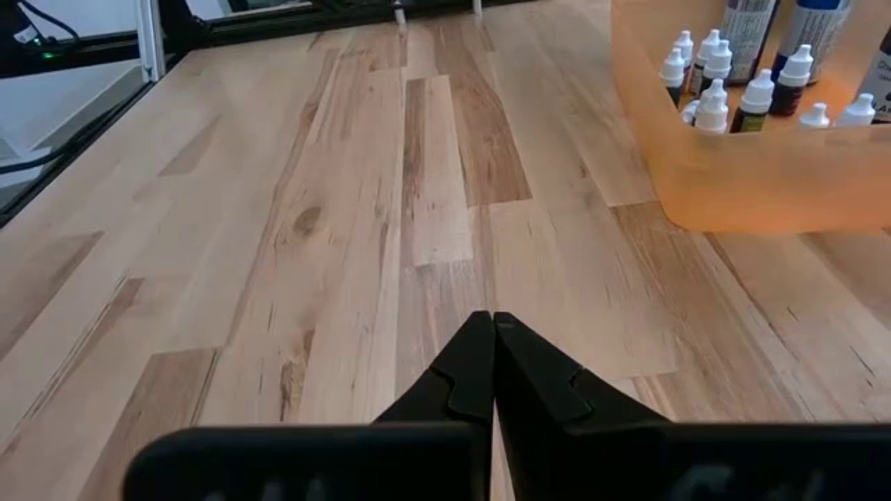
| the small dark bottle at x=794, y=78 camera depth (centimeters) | 32 |
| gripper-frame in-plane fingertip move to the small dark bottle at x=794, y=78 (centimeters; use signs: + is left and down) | [-23, -6] |
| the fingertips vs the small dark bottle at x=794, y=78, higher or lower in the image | lower |
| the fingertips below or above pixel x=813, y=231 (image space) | below |
